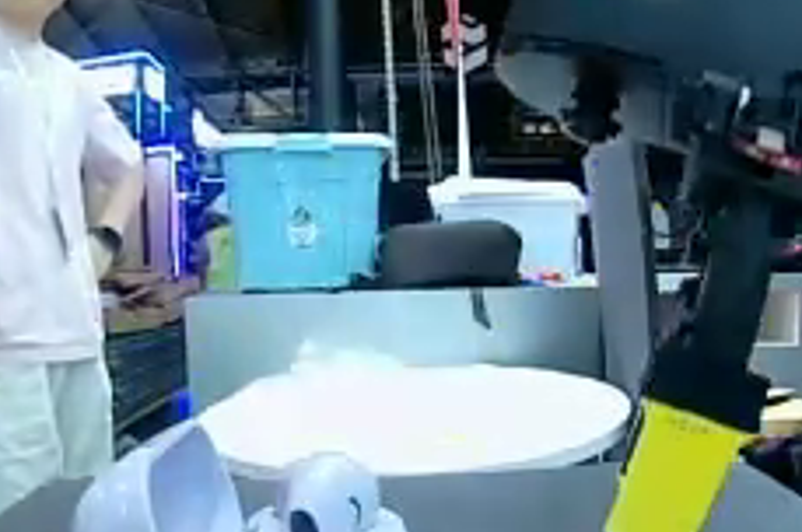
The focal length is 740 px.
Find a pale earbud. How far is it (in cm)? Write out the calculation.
Pixel: (334, 498)
Opposite edges: (280, 508), (377, 488)
Size in pixels = √((377 - 280)² + (508 - 488)²) = 99 px
Physical size ≈ 1.4 cm
Distance = focal length × physical size / size in pixels = 740 × 1.4 / 99 = 10.5 cm
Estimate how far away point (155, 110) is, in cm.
513.2
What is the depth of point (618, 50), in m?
0.178
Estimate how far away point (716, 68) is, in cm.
16.9
